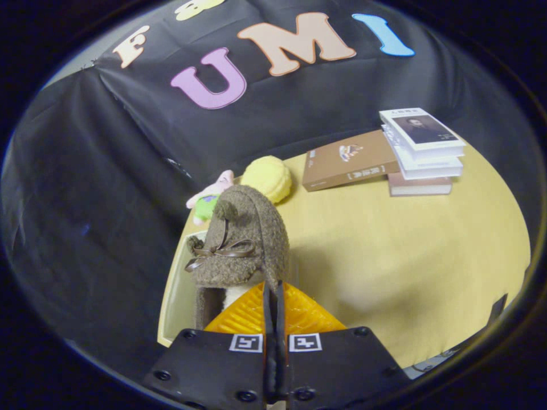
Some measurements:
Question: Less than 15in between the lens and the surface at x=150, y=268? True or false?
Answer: false

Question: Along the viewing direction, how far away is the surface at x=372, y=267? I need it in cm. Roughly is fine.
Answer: The camera is 32cm from the surface at x=372, y=267.

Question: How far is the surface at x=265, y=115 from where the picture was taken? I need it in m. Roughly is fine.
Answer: Its depth is about 0.72m.

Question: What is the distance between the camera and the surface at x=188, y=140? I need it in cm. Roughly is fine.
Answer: Close to 83cm.

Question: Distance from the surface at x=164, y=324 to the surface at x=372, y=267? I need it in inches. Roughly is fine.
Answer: Close to 17in.

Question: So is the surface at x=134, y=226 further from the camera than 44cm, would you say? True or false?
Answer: true

